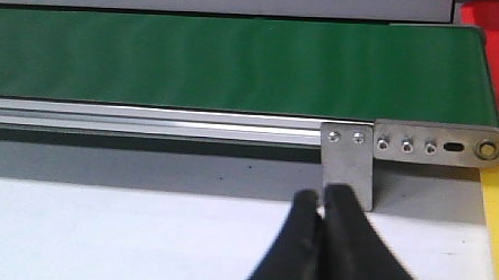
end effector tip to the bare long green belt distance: 260 mm
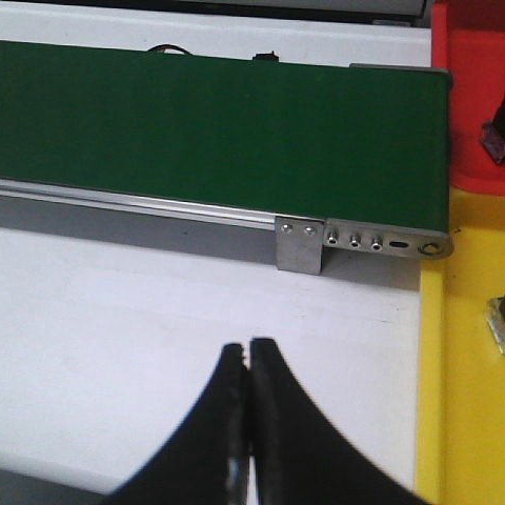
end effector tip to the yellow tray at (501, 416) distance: 275 mm
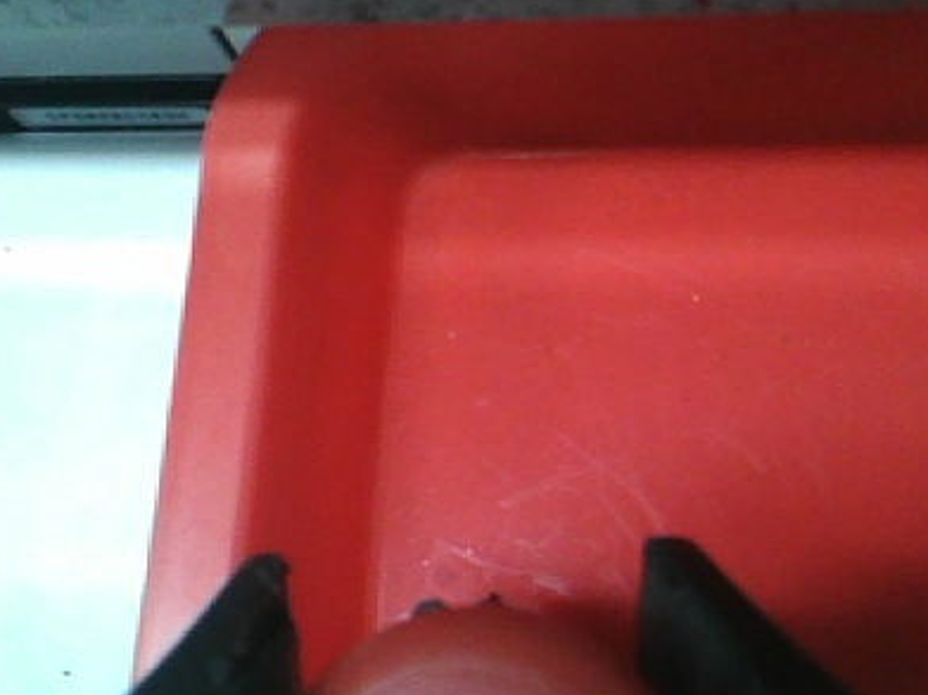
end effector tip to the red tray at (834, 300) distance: 92 mm
